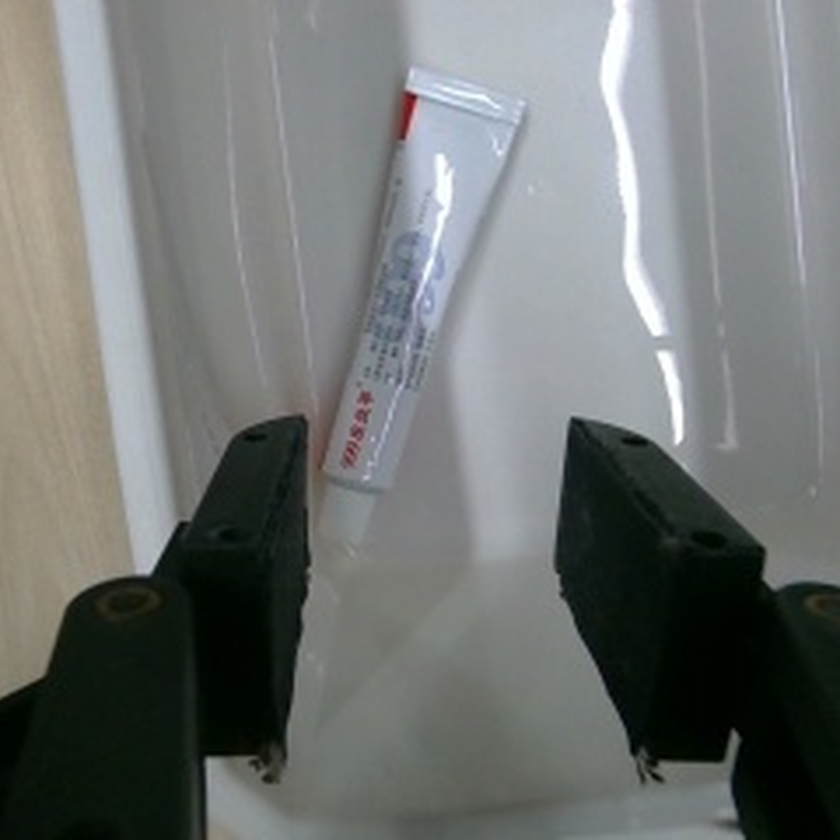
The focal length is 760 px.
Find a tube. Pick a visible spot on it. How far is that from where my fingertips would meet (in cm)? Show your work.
Where the fingertips would meet: at (419, 464), depth ≈ 11.2 cm
Tube: at (411, 292), depth ≈ 22.7 cm
Ahead = object depth − fingertip depth = 22.7 − 11.2 = 11.5 cm
Right of the fingertips ≈ 0.7 cm
Down from the fingertips ≈ -4.4 cm
Distance = √(ahead² + right² + down²) = √(11.5² + 0.7² + (-4.4)²) = 12.3 cm
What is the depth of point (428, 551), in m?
0.236
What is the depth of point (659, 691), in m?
0.074
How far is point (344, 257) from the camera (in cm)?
23.0
